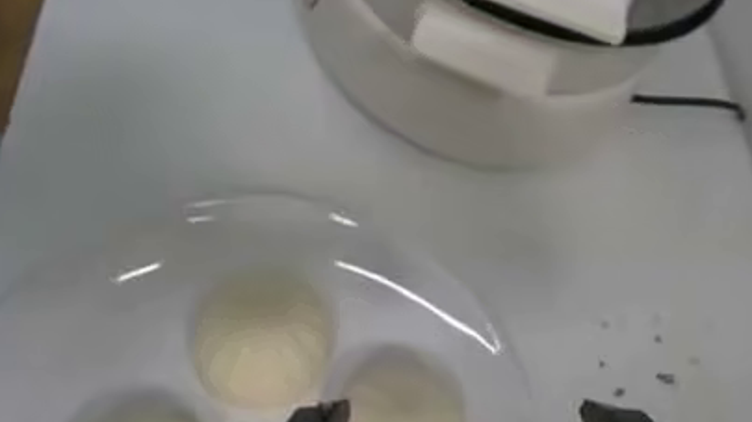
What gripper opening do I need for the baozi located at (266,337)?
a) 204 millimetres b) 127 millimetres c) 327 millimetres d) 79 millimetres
d) 79 millimetres
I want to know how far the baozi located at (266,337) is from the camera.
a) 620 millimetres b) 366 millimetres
b) 366 millimetres
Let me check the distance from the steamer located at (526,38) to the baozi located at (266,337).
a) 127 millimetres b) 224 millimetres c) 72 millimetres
b) 224 millimetres
